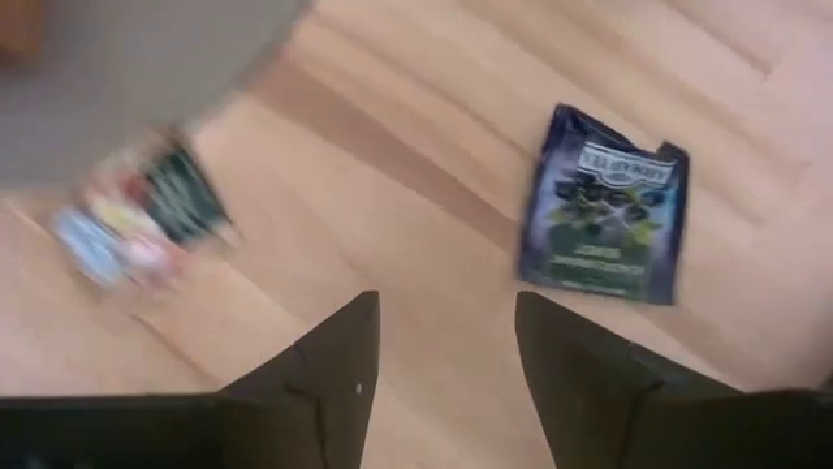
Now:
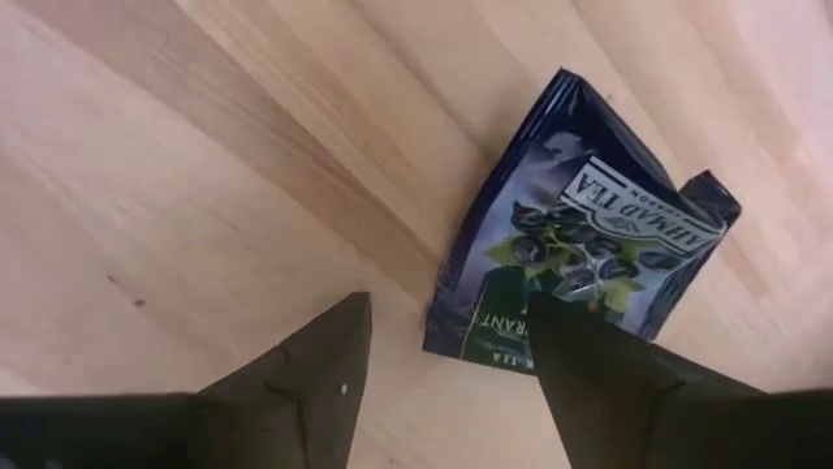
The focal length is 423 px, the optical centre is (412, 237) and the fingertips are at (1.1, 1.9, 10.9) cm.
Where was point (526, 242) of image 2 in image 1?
[568, 206]
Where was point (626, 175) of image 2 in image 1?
[606, 145]
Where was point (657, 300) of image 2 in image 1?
[670, 227]
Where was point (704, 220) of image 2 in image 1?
[659, 159]
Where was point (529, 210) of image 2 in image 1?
[562, 183]
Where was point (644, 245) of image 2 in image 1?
[639, 189]
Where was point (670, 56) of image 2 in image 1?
[631, 88]
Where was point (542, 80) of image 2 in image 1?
[550, 112]
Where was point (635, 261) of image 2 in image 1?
[641, 204]
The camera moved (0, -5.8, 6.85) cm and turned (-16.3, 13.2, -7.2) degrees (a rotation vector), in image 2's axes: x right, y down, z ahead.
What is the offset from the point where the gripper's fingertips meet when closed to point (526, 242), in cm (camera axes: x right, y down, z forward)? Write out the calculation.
Match in image 1: (568, 206)
Lens distortion: small
Without the rotation = (568, 206) rotated by (16.3, -13.2, 7.2) degrees = (480, 99)
Parallax in y = 99 − 242 = -143 px
Pixels from centre = 99 − 237 = -138 px
Depth = (focal length × move down − pixels from centre × move ahead) ÷ parallax = (423 × (-5.8) − (-138) × 6.85) ÷ (-143) = (-2453.4 − (-945.3)) ÷ (-143) = -1508.1 ÷ (-143) = 10.5 cm
Right of the camera = (x − centre x) × depth ÷ focal length = (526 − 412) × 10.5 ÷ 423 = 2.8 cm
Down from the camera = (y − centre y) × depth ÷ focal length = (242 − 237) × 10.5 ÷ 423 = 0.1 cm
Offset = (right, down, depth) − fingertips = (2.8, 0.1, 10.5) − (1.1, 1.9, 10.9) = (1.7, -1.8, -0.4) cm
Would closing now pinch that exact spot? maybe
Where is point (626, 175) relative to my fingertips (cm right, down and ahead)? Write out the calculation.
Match in image 1: (606, 145)
Lens distortion: small
Without the rotation = (606, 145) rotated by (16.3, -13.2, 7.2) degrees = (528, 41)
Parallax in y = 41 − 175 = -134 px
Pixels from centre = 41 − 237 = -196 px
Depth = (focal length × move down − pixels from centre × move ahead) ÷ parallax = (423 × (-5.8) − (-196) × 6.85) ÷ (-134) = (-2453.4 − (-1342.6)) ÷ (-134) = -1110.8 ÷ (-134) = 8.3 cm
Right of the camera = (x − centre x) × depth ÷ focal length = (626 − 412) × 8.3 ÷ 423 = 4.2 cm
Down from the camera = (y − centre y) × depth ÷ focal length = (175 − 237) × 8.3 ÷ 423 = -1.2 cm
Offset = (right, down, depth) − fingertips = (4.2, -1.2, 8.3) − (1.1, 1.9, 10.9) = (3.1, -3.1, -2.6) cm
Would closing now pinch that exact spot? no
